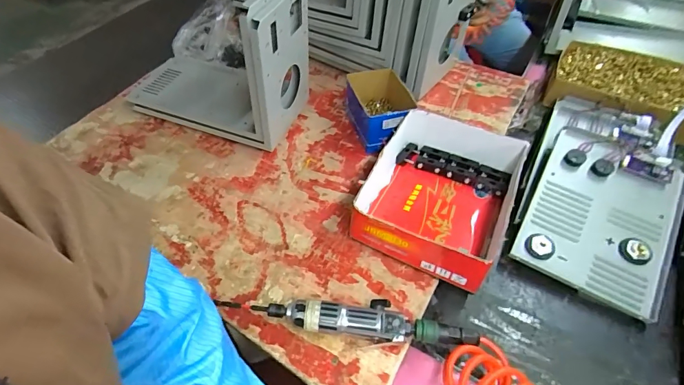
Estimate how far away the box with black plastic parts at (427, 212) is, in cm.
62.8
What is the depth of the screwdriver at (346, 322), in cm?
52.5
